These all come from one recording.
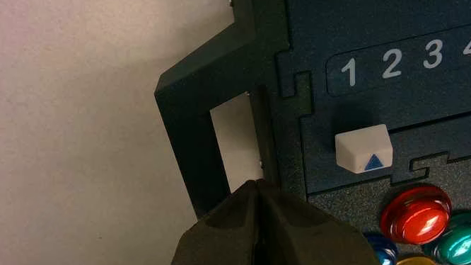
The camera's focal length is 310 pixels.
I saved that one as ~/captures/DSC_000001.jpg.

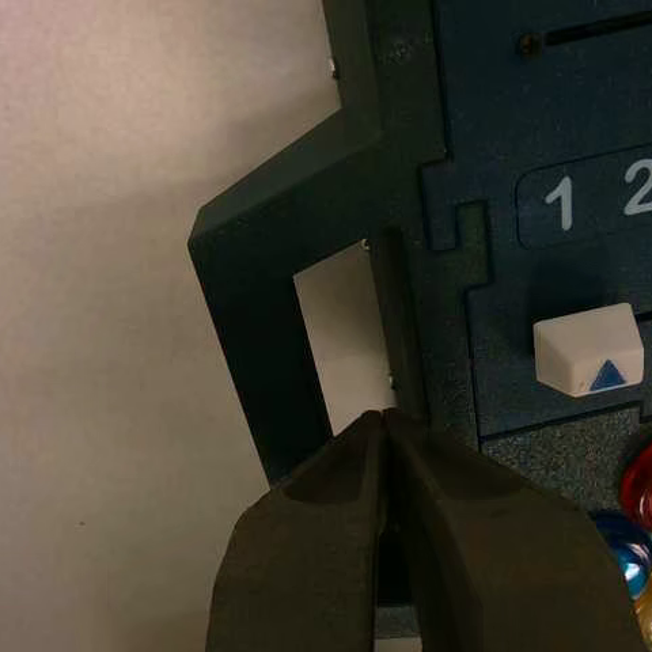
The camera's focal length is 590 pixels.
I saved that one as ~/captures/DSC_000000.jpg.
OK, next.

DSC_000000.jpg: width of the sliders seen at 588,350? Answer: My estimate is 0.8 inches.
